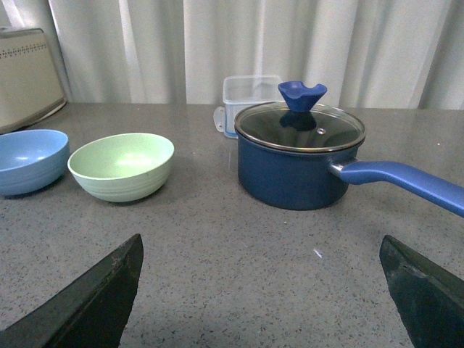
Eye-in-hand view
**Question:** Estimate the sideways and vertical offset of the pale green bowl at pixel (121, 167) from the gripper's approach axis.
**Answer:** left by 17.5 cm and down by 13.2 cm

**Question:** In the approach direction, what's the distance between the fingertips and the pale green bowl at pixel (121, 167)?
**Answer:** 30.4 cm

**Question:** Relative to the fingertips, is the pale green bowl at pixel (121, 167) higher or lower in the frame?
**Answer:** higher

